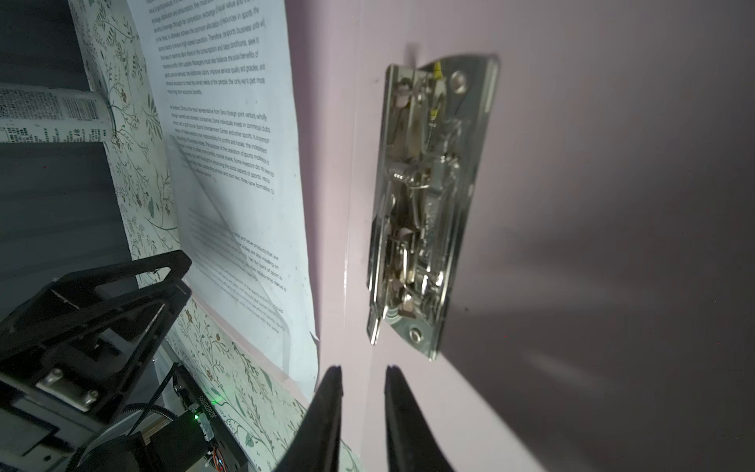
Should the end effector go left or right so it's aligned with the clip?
right

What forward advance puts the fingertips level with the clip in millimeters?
27

